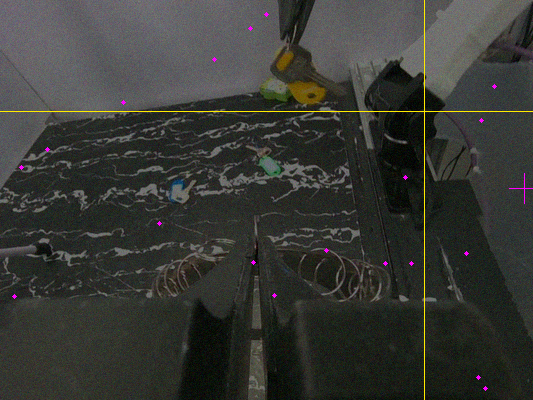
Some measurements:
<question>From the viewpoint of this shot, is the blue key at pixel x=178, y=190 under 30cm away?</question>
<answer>No</answer>
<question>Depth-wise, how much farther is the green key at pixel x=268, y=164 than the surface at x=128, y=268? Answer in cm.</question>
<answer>Approx. 7.4cm</answer>
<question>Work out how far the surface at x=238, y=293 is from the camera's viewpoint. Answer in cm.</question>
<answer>Approx. 8.3cm</answer>
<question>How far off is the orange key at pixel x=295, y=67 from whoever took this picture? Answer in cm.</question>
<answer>Approx. 20.0cm</answer>
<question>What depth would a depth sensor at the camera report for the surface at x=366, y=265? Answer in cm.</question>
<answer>Approx. 41.0cm</answer>
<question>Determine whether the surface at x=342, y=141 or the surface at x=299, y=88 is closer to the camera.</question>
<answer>The surface at x=299, y=88</answer>
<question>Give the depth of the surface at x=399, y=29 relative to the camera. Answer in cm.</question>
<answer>Approx. 63.0cm</answer>
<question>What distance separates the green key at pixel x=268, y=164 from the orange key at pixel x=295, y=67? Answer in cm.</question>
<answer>Approx. 35.7cm</answer>
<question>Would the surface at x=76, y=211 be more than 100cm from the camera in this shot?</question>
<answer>No</answer>
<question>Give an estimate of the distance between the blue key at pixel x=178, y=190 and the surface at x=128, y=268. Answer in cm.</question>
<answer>Approx. 15.2cm</answer>
